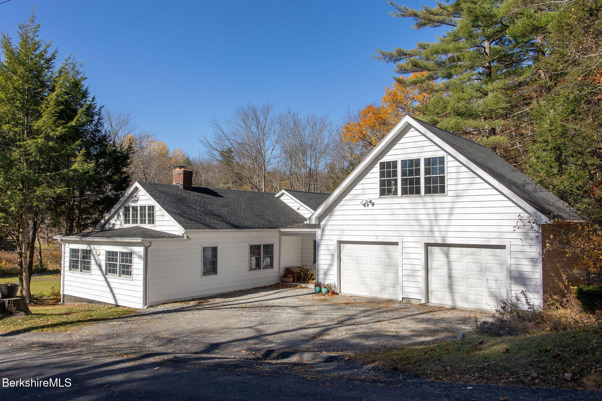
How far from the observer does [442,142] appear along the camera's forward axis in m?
12.9

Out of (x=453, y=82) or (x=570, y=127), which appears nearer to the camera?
(x=570, y=127)

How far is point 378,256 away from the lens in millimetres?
14555

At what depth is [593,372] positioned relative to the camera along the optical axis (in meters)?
5.54

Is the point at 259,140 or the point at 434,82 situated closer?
the point at 434,82

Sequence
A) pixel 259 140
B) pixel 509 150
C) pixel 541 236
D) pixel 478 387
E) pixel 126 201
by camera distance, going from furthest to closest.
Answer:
pixel 259 140 → pixel 509 150 → pixel 126 201 → pixel 541 236 → pixel 478 387

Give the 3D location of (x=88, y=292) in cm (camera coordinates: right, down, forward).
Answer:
(-938, 407, 1661)

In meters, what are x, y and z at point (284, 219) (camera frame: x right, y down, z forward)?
(-0.89, 1.08, 20.86)

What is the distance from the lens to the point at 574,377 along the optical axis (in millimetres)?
5562

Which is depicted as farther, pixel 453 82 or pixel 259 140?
pixel 259 140

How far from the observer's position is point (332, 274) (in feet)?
52.1

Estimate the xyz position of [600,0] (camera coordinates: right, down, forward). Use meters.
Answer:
(12.86, -8.61, 16.17)

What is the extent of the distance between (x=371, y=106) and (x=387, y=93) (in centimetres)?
229

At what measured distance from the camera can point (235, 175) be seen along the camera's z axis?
41438mm

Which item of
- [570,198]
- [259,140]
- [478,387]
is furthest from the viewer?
[259,140]

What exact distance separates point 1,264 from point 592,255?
37.4 meters

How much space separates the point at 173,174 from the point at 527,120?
20.9 metres

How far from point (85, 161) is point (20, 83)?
5.81m

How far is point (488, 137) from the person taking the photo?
2259cm

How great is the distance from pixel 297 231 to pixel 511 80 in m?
15.3

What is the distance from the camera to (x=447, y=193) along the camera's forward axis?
12.9 meters

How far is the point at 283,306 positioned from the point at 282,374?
7100 millimetres

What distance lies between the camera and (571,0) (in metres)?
13.8
